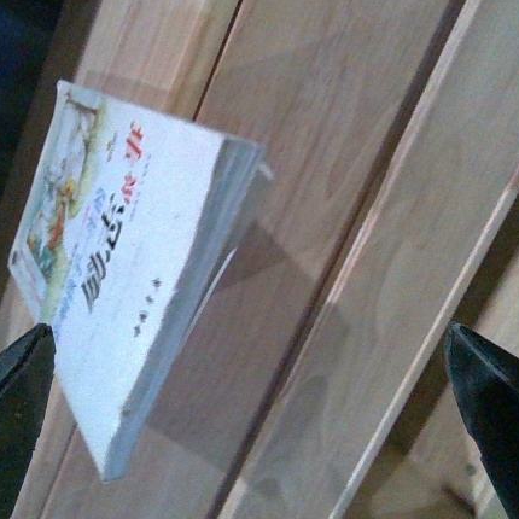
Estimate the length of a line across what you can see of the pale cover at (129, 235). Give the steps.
Actual span ~ 13.4 cm
Edge pixels: (72, 413), (168, 116)
Apparent span = sqrt((168 - 72)**2 + (413 - 116)**2) = 312 px
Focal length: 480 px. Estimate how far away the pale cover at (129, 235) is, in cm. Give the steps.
Distance = focal length * actual span / apparent span = 480 * 13.4 / 312 = 20.6 cm
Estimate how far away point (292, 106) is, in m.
0.269
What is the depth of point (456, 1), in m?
0.302
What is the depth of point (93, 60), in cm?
35.6
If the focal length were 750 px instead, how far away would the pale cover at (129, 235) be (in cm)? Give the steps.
Distance = focal length * actual span / apparent span = 750 * 13.4 / 312 = 32.2 cm
